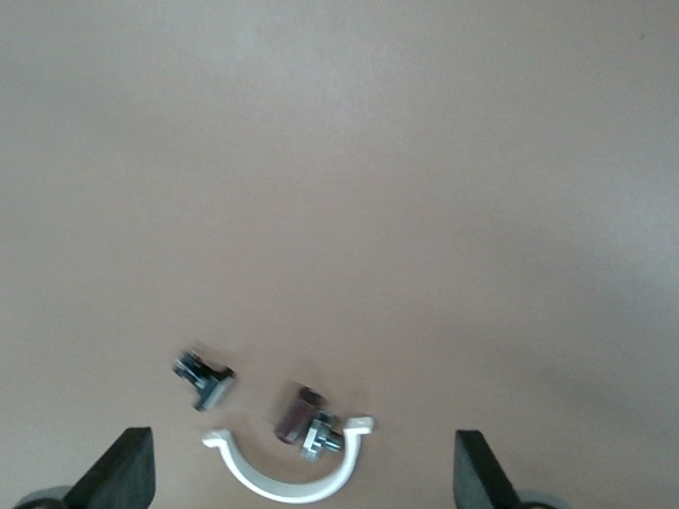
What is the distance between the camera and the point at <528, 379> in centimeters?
53.1
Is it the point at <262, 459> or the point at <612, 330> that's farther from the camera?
point at <262, 459>
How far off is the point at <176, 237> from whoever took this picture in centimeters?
56.1
